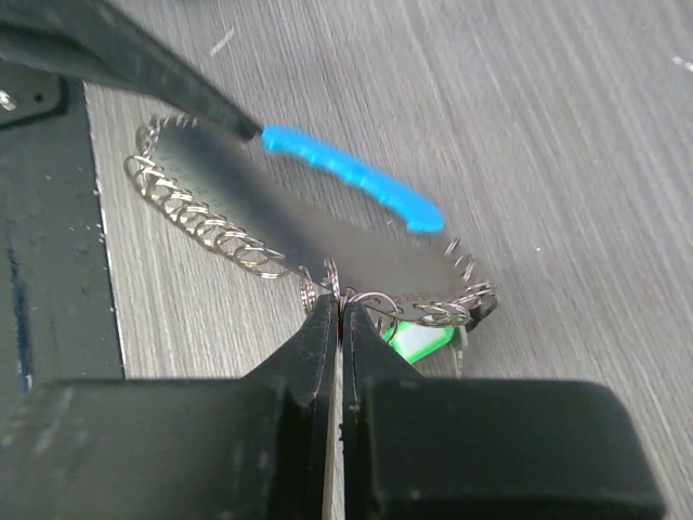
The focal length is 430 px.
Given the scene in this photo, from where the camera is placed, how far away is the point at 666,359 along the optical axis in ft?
0.724

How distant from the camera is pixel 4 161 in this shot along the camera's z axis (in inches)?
11.04

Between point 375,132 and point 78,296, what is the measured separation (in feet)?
0.683

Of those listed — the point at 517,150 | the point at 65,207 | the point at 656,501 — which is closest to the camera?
the point at 656,501

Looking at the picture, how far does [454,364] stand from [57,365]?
0.233m

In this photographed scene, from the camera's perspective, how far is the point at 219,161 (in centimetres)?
19.2

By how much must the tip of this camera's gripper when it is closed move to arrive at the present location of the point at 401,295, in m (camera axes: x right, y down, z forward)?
(0.024, -0.003, 0.024)

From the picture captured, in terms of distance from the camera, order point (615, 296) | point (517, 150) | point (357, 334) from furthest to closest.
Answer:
point (517, 150)
point (615, 296)
point (357, 334)

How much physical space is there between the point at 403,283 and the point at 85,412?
15.8cm

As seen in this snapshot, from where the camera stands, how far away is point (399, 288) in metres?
0.178

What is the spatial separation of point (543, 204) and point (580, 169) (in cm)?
3.1

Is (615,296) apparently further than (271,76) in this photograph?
No

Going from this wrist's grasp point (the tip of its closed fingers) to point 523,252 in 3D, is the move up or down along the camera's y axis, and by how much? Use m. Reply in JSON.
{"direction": "up", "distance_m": 0.022}

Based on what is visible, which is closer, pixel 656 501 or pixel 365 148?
pixel 656 501

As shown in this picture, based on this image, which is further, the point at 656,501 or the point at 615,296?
the point at 615,296

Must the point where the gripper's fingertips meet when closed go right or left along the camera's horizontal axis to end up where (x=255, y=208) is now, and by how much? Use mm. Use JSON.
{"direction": "left", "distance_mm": 38}

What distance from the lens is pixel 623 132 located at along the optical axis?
0.804 feet

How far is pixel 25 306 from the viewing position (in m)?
0.260

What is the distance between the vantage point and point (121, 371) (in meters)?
0.248

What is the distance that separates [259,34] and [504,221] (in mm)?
200

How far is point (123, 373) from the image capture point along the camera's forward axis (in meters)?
0.247

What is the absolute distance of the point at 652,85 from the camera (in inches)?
9.79

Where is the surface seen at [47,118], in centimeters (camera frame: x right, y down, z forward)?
(-20.4, -9.5, 28.4)

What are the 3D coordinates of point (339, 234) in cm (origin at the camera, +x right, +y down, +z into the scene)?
(-0.4, -1.2, 20.2)

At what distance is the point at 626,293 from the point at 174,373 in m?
0.257

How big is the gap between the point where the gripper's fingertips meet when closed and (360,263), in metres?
0.042

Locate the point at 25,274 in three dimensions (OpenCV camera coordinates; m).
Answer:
(-0.203, 0.009, 0.264)
